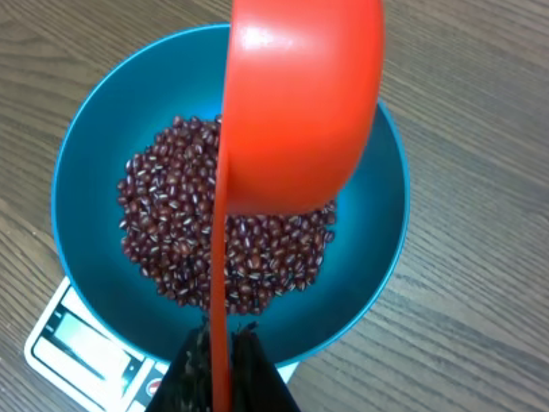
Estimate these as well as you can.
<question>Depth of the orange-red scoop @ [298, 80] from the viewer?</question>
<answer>~9.2 cm</answer>
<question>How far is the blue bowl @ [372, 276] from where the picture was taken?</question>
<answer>~20.4 cm</answer>
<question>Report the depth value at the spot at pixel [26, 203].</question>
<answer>~30.4 cm</answer>
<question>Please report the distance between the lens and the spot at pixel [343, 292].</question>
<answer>~22.4 cm</answer>
